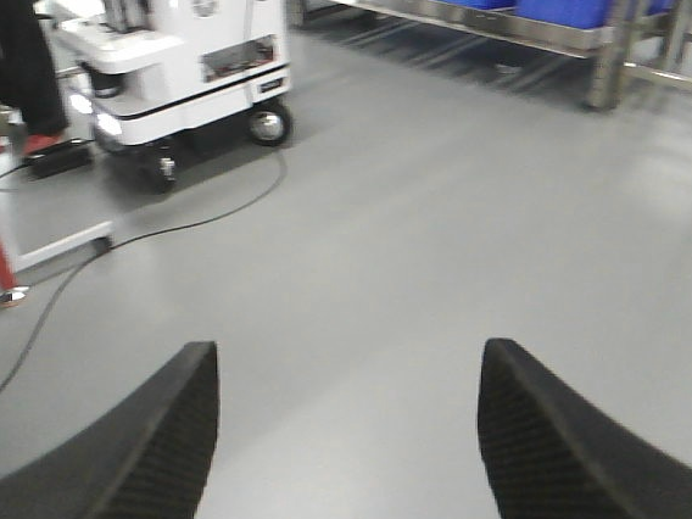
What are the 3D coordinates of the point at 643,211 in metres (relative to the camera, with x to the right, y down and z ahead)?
(0.888, -0.145, 1.800)

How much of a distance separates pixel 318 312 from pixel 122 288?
0.596m

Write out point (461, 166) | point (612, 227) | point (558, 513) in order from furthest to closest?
point (461, 166), point (612, 227), point (558, 513)

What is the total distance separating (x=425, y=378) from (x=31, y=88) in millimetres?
2093

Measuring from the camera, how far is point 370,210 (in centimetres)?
207.8

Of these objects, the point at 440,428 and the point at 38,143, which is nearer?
the point at 440,428

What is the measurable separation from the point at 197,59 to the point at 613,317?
1539 millimetres

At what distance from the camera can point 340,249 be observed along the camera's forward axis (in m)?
1.893

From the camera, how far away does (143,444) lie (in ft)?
0.266

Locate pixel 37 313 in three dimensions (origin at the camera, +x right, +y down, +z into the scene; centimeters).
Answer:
(-85.9, 15.0, 170.3)

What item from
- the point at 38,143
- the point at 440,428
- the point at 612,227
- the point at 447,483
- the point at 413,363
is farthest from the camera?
the point at 38,143

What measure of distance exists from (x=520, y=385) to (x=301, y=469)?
1.256 m

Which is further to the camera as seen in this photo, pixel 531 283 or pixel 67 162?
pixel 67 162

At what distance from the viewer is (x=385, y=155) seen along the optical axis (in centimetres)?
239.8

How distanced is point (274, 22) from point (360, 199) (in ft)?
2.409

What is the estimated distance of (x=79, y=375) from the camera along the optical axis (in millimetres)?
1512

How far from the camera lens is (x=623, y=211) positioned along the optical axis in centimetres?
180.6

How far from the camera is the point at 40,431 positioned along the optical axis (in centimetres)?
138.1

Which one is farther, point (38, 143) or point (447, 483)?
point (38, 143)

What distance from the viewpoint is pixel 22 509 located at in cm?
6.6

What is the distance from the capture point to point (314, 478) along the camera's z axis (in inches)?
49.70

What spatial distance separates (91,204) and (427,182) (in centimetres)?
121.9

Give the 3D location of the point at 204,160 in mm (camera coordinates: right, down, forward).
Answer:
(-569, -400, 2410)
